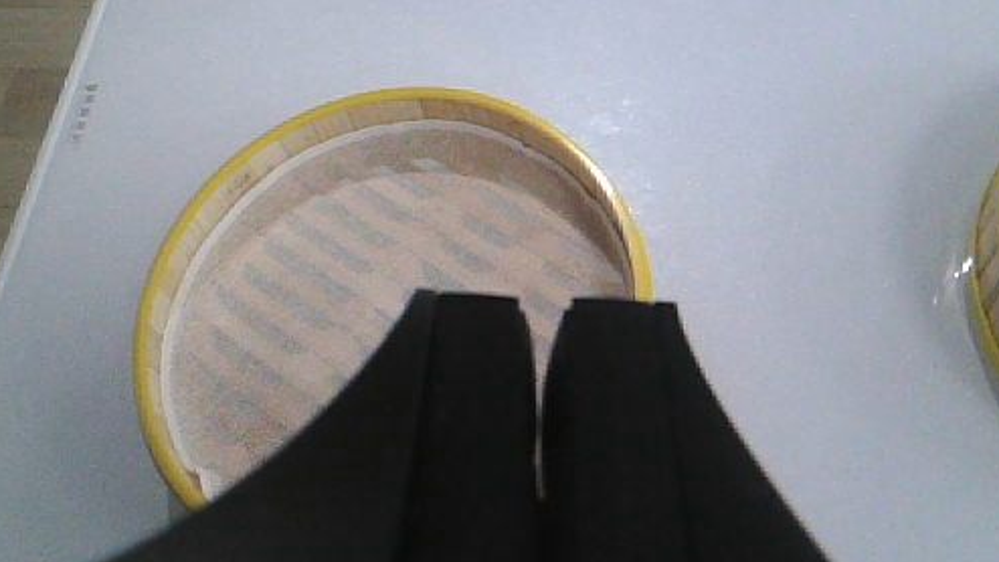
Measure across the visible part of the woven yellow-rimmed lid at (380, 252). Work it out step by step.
Real span ~ 21.1 cm
Opposite edges: (135, 360), (591, 160)
Span in pixels = sqrt((591 - 135)**2 + (360 - 160)**2) = 498 px
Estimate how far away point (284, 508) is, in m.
0.074
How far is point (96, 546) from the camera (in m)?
0.440
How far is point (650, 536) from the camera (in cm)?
7.6
